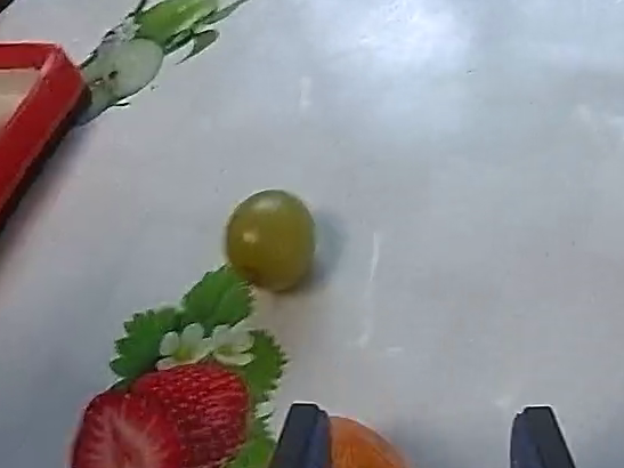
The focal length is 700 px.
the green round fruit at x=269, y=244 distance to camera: 187 mm.
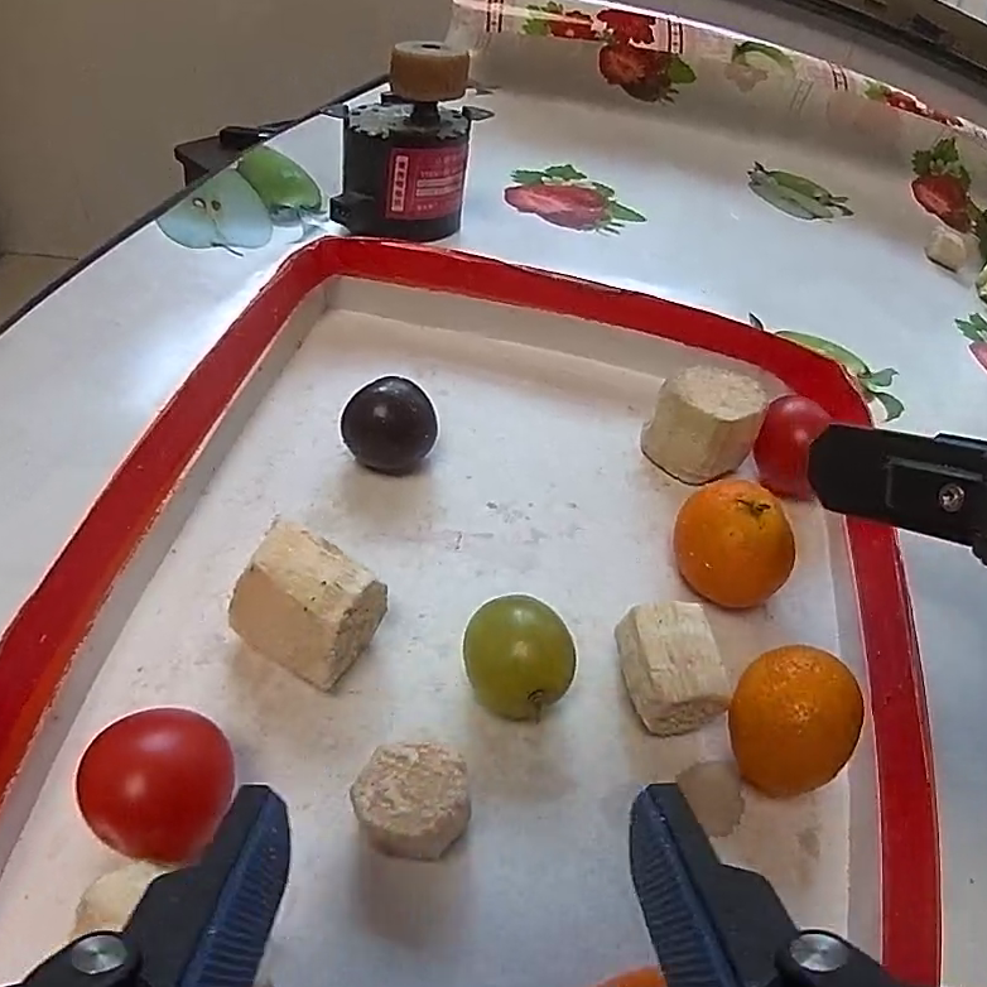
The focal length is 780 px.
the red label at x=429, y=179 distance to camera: 308 mm.
